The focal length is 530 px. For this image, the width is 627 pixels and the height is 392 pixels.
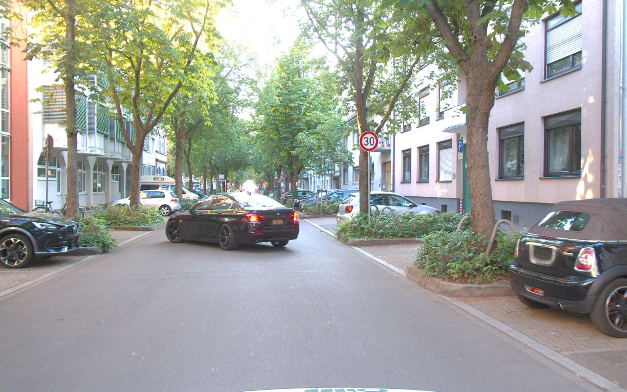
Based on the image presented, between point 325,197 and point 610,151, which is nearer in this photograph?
point 610,151

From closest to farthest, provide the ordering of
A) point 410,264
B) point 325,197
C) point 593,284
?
point 593,284 → point 410,264 → point 325,197

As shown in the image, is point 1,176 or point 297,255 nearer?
point 297,255

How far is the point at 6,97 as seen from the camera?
23481mm

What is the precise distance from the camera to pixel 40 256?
1078 cm

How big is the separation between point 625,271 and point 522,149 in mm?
14327

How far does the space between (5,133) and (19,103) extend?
189cm

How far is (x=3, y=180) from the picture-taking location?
2285 centimetres

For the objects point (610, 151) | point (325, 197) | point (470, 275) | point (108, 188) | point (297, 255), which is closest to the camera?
point (470, 275)

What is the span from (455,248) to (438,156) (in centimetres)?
1892

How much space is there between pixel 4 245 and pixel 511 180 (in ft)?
52.9

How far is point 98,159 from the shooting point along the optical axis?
1415 inches

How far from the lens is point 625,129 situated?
1343 centimetres

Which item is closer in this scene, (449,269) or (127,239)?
(449,269)

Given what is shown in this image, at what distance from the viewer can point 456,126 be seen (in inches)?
893

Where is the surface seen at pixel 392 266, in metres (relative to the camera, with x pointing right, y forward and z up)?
(1.53, 10.93, -1.46)

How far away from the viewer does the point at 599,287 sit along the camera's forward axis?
5.61 m

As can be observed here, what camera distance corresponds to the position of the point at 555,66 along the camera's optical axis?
18.0 m

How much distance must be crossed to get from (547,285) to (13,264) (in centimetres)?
989

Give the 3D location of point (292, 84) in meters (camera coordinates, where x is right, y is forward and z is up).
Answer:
(-1.97, 39.76, 7.81)

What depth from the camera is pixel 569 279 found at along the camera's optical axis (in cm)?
588

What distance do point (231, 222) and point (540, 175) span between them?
10.4 metres

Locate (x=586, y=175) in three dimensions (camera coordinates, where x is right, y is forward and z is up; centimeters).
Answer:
(764, 1503, 46)
